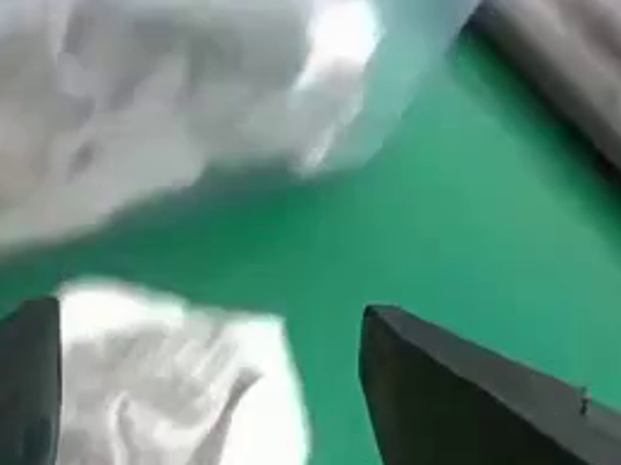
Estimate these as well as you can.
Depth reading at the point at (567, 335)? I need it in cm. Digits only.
32.9
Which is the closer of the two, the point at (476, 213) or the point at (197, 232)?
point at (197, 232)
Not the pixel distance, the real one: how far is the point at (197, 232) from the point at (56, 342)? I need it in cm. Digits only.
21.3
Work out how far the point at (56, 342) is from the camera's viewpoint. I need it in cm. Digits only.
9.3
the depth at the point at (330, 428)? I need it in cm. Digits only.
27.6
